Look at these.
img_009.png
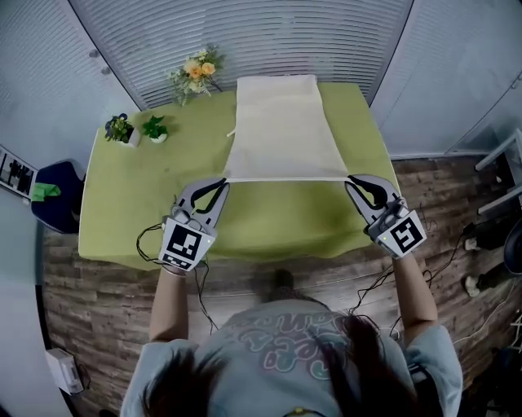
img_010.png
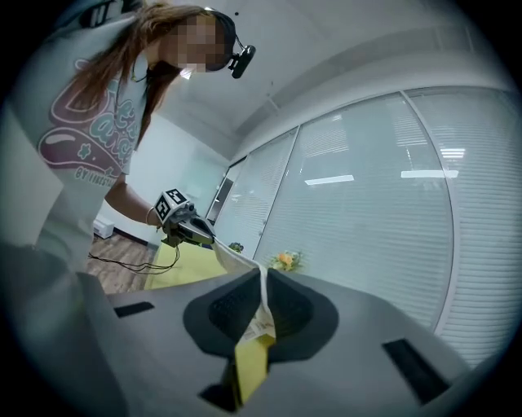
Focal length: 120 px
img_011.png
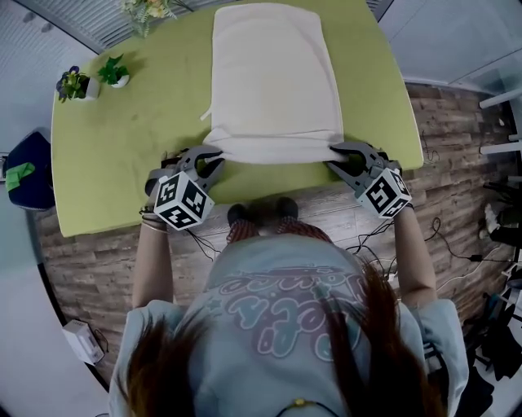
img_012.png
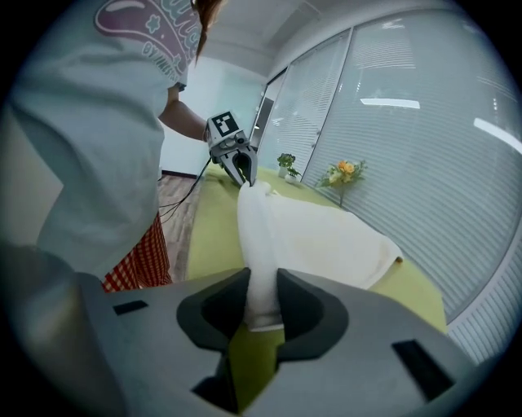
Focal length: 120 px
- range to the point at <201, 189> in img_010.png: 2.45m
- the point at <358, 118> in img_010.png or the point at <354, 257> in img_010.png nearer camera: The point at <354, 257> in img_010.png
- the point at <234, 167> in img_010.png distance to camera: 2.66m
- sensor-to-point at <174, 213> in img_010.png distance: 0.29m
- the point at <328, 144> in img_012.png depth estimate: 0.66m
